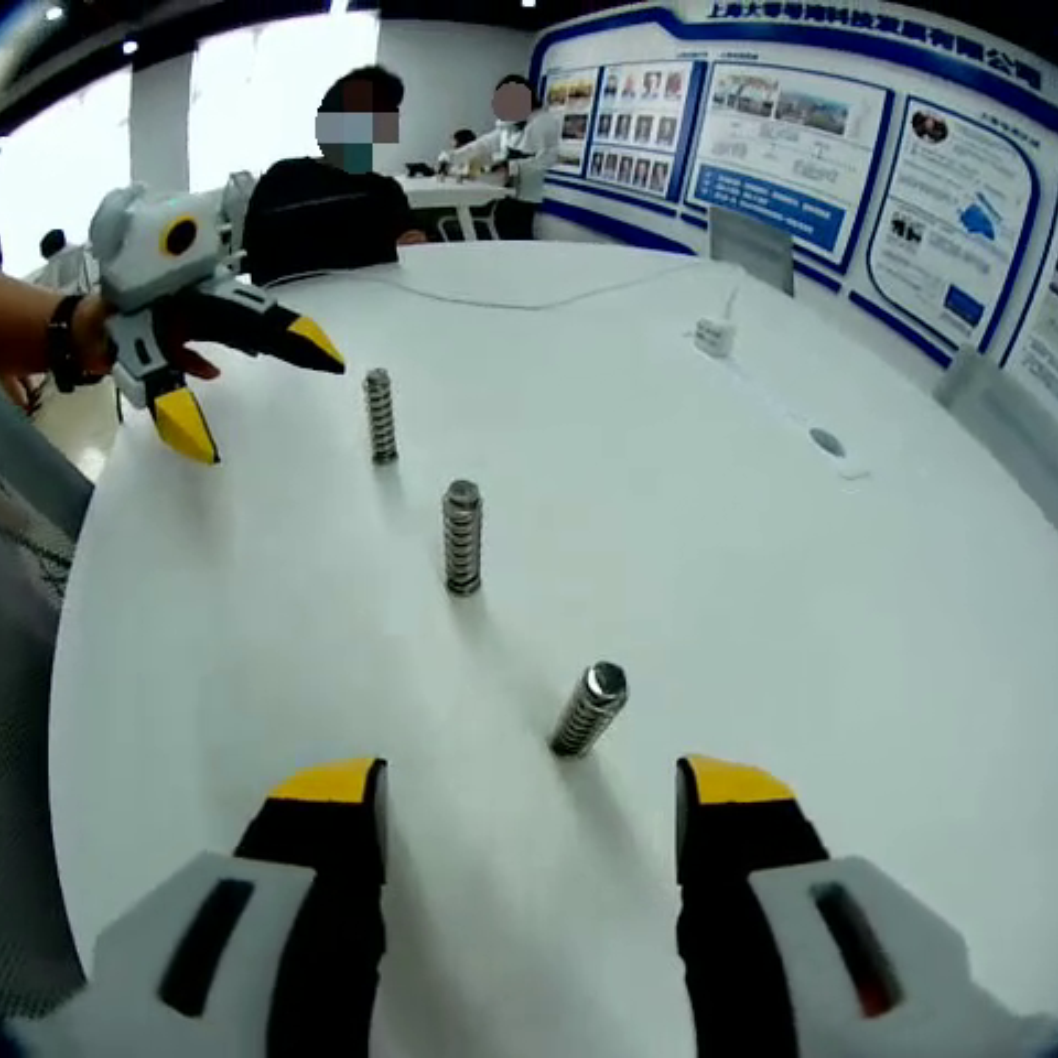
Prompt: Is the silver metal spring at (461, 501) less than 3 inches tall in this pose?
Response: yes

